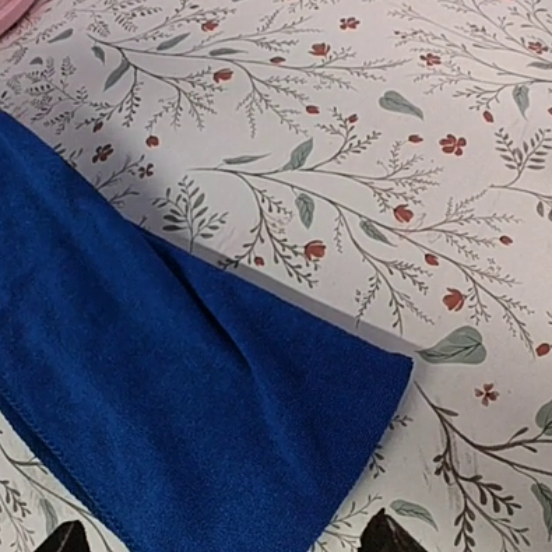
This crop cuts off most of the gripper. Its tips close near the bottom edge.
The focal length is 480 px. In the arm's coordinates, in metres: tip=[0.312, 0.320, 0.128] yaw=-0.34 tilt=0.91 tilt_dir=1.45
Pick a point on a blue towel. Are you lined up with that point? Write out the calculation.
Blue towel: pixel (208, 415)
Where the gripper would land if lowered vertically: (295, 524)
Error right in the picture ≈ -0.038 m
Error up in the picture ≈ 0.052 m
Picture right, in the arm's axes = (cos(yaw), sin(yaw)) = (cos(-0.34), sin(-0.34)) = (0.943, -0.333)
Picture up, in the arm's axes = (-sin(yaw), cos(yaw)) = (0.333, 0.943)
Move = error right · picture right + error up · picture up = -0.038 · (0.943, -0.333) + 0.052 · (0.333, 0.943) = (-0.019, 0.062) m
Goal = tip + move = (0.312, 0.320) + (-0.019, 0.062) = (0.293, 0.382) m
Length of the move = √((-0.019)² + 0.062²) = 0.065 m
Lined up (within 0.02 m)? 0.065 ≥ 0.02, so no
